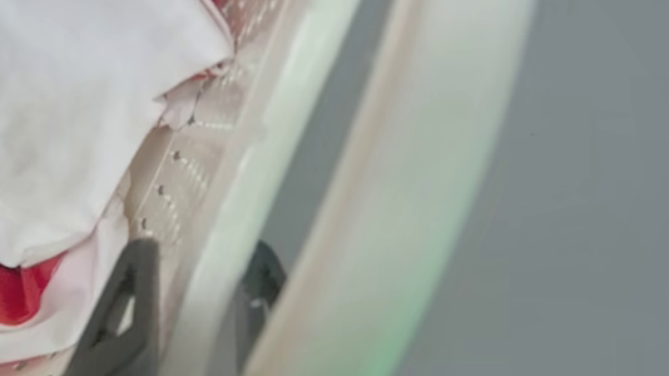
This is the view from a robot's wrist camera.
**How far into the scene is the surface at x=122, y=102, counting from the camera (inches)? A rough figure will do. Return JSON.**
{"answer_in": 8}

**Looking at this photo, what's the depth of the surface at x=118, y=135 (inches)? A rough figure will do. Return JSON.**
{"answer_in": 8}

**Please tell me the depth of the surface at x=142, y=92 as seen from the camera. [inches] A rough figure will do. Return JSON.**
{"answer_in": 8}

